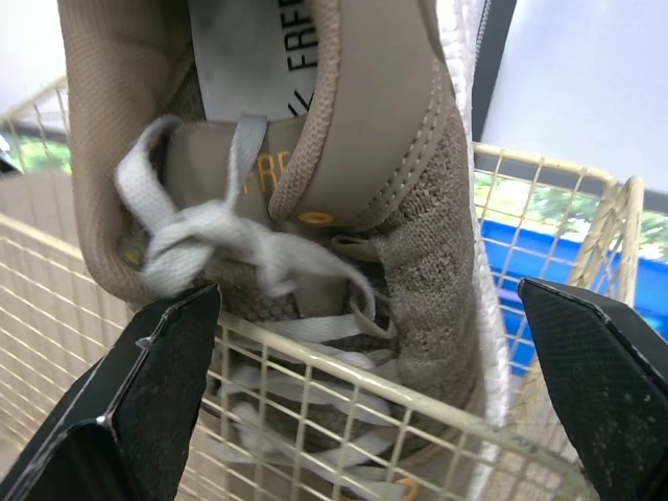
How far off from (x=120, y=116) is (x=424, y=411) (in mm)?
103

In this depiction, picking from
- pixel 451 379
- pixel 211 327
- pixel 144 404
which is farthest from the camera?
pixel 451 379

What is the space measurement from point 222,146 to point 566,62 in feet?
2.35

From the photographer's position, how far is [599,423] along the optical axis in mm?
72

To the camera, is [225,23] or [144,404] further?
[225,23]

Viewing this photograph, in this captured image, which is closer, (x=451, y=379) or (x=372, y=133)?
(x=372, y=133)

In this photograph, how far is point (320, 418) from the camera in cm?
13.4

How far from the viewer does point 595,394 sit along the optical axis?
0.241 feet

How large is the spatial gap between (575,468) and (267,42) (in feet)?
0.43

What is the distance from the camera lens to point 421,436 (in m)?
0.12

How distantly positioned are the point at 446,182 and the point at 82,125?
0.08 metres

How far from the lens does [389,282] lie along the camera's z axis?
0.11 metres

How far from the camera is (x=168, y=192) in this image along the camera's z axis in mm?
98

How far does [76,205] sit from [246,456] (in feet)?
0.39

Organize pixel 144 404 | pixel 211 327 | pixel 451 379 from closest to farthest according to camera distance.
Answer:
1. pixel 144 404
2. pixel 211 327
3. pixel 451 379

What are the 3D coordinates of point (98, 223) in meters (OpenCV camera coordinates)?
(-0.050, -0.006, 0.087)

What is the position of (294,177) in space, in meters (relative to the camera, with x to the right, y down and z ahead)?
(-0.008, -0.016, 0.086)

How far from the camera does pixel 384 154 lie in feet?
0.28

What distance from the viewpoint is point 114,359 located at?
66mm

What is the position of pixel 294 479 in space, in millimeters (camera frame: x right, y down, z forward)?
(-15, 87, 156)

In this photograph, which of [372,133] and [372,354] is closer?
[372,133]

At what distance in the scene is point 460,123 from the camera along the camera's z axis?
92 mm
